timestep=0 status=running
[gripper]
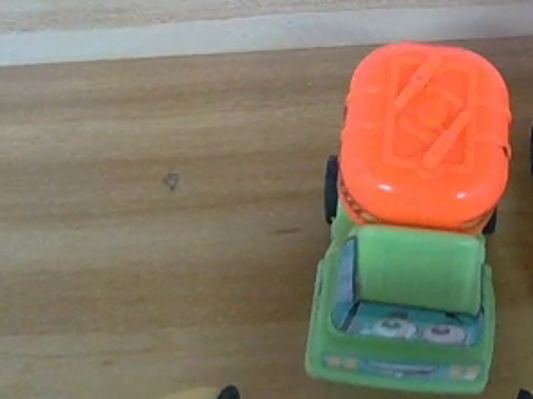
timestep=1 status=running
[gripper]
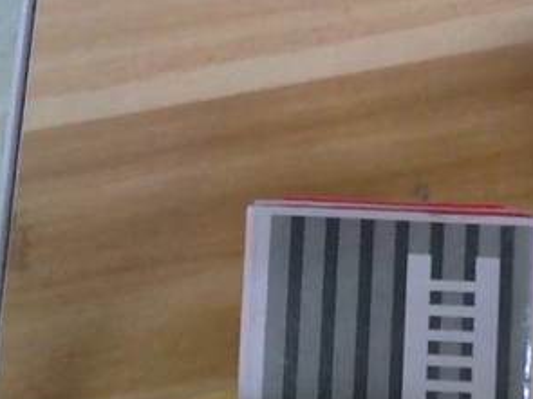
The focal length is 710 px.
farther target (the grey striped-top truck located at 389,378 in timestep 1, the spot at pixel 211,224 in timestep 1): The spot at pixel 211,224 in timestep 1
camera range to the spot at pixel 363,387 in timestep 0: 0.121 meters
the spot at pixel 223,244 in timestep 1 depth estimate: 0.142 meters
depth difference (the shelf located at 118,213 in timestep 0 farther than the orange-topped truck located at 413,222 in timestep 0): 0.044 meters
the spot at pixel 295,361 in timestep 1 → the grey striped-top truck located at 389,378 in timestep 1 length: 0.008 meters
